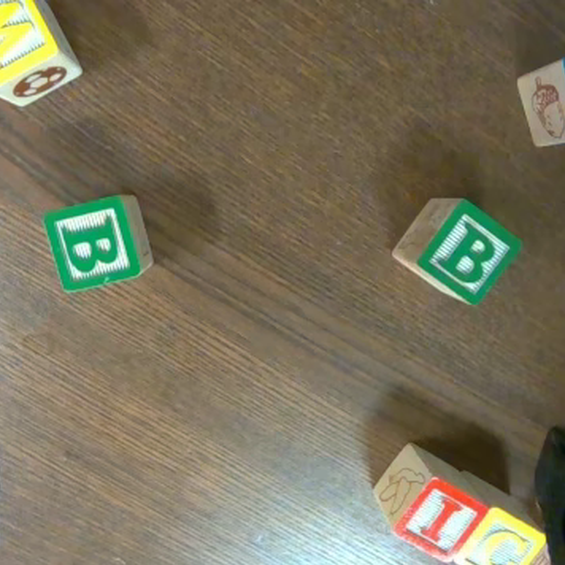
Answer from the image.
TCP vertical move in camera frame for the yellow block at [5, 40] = up
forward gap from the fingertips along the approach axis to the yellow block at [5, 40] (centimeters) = 12
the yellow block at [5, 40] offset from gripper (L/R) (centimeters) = left: 8
